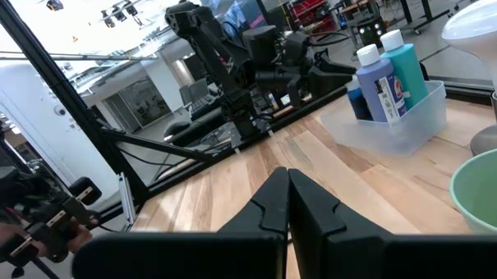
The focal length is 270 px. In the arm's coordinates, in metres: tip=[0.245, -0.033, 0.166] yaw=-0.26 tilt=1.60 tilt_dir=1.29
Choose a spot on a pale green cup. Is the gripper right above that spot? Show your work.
Pale green cup: at (488, 181)
Where the gripper would land: below the picture
Gap right in the picture ≈ 0.113 m
Gap up in the picture ≈ 0.063 m
Picture right, in the arm's axes = (cos(yaw), sin(yaw)) = (cos(-0.26), sin(-0.26)) = (0.966, -0.257)
Picture up, in the arm's axes = (-sin(yaw), cos(yaw)) = (0.257, 0.966)
Move = gap right × picture right + gap up × picture up = 0.113 × (0.966, -0.257) + 0.063 × (0.257, 0.966) = (0.125, 0.032) m
Target = tip + move = (0.245, -0.033) + (0.125, 0.032) = (0.370, -0.001) m
Distance to move = √(0.125² + 0.032²) = 0.129 m
Lined up (within 0.02 m)? 0.129 ≥ 0.02, so no
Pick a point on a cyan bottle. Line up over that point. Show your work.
Cyan bottle: at (400, 53)
Where the gripper would land: below the picture
Gap right in the picture ≈ 0.184 m
Gap up in the picture ≈ 0.295 m
Picture right, in the arm's axes = (cos(yaw), sin(yaw)) = (cos(-0.26), sin(-0.26)) = (0.966, -0.257)
Picture up, in the arm's axes = (-sin(yaw), cos(yaw)) = (0.257, 0.966)
Move = gap right × picture right + gap up × picture up = 0.184 × (0.966, -0.257) + 0.295 × (0.257, 0.966) = (0.254, 0.238) m
Target = tip + move = (0.245, -0.033) + (0.254, 0.238) = (0.499, 0.205) m
Distance to move = √(0.254² + 0.238²) = 0.348 m
Lined up before moving (within 0.02 m)? 0.348 ≥ 0.02, so no
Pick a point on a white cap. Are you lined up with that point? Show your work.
White cap: at (367, 53)
Where the gripper would land: below the picture
Gap right in the picture ≈ 0.139 m
Gap up in the picture ≈ 0.286 m
Picture right, in the arm's axes = (cos(yaw), sin(yaw)) = (cos(-0.26), sin(-0.26)) = (0.966, -0.257)
Picture up, in the arm's axes = (-sin(yaw), cos(yaw)) = (0.257, 0.966)
Move = gap right × picture right + gap up × picture up = 0.139 × (0.966, -0.257) + 0.286 × (0.257, 0.966) = (0.208, 0.241) m
Target = tip + move = (0.245, -0.033) + (0.208, 0.241) = (0.453, 0.208) m
Distance to move = √(0.208² + 0.241²) = 0.318 m
Lined up (within 0.02 m)? 0.318 ≥ 0.02, so no
